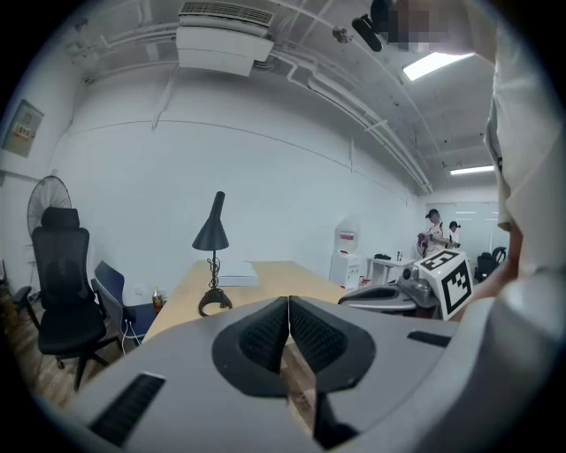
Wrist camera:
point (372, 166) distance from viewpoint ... 7.0 feet
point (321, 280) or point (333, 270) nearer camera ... point (321, 280)
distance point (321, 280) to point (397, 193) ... 10.4 feet
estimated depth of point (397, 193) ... 8.5 feet
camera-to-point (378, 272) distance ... 7.6 feet
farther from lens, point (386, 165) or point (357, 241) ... point (386, 165)
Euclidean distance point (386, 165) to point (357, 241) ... 7.2 feet
